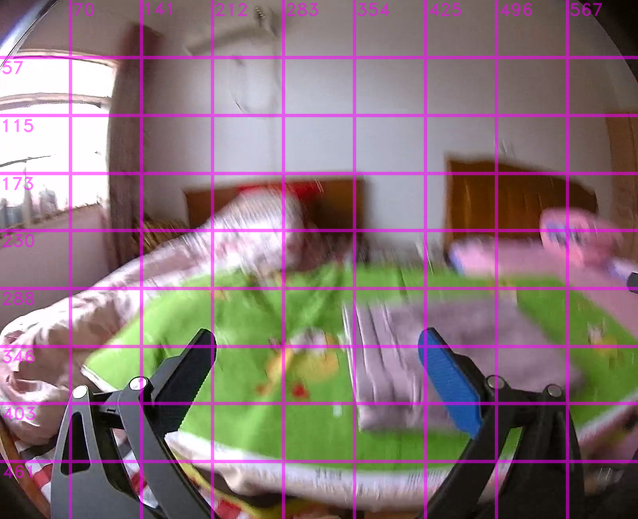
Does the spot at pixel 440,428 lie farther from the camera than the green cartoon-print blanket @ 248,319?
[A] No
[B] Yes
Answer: [A]
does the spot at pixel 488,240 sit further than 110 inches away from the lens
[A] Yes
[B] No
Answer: [B]
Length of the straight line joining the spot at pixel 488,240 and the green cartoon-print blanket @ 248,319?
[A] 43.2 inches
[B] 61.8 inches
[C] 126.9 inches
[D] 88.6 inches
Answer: [B]
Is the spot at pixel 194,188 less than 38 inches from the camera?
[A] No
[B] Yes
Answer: [A]
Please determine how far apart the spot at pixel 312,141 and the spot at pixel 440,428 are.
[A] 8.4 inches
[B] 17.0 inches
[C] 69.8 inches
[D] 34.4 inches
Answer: [C]
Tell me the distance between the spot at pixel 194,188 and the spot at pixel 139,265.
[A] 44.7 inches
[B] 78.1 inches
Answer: [A]
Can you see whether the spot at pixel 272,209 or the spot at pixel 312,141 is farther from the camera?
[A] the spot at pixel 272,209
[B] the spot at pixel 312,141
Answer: [B]
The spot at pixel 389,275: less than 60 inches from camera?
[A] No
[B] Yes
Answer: [B]
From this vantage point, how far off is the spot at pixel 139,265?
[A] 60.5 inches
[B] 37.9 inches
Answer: [B]
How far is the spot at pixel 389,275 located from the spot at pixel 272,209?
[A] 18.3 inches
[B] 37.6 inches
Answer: [B]
